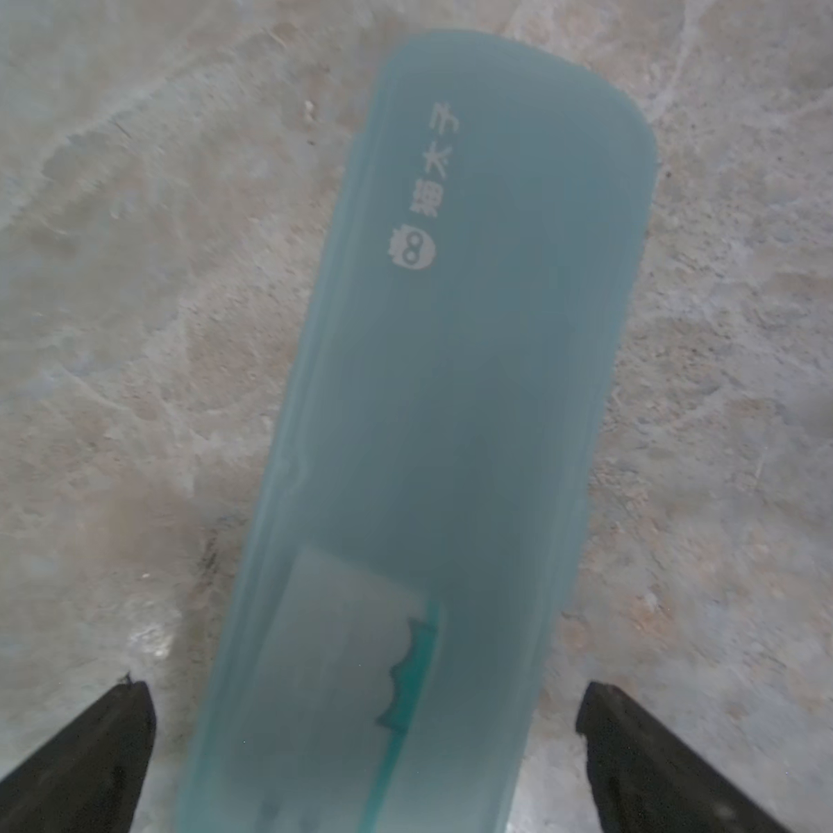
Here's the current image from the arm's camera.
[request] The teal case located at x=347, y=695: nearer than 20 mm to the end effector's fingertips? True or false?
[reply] true
